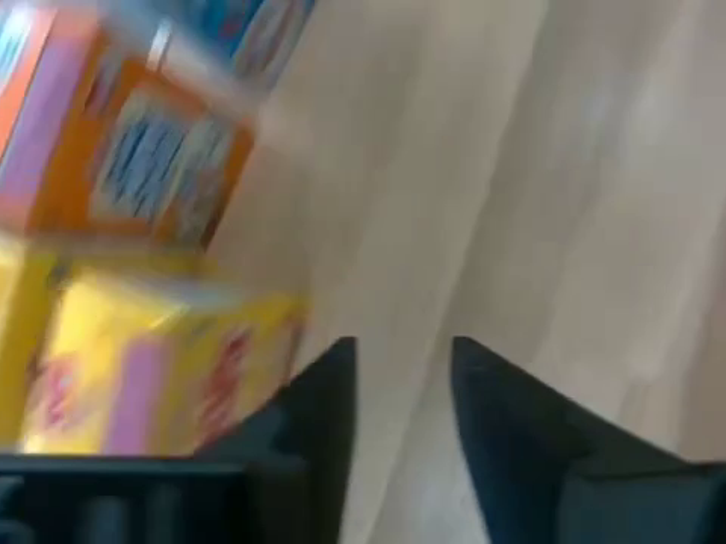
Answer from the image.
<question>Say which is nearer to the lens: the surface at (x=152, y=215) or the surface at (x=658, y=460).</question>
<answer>The surface at (x=658, y=460).</answer>
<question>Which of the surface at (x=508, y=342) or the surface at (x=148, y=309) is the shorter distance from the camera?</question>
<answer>The surface at (x=148, y=309).</answer>
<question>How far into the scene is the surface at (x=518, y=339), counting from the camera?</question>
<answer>27.7 cm.</answer>
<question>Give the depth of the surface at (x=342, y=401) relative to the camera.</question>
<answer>7.9 cm.</answer>
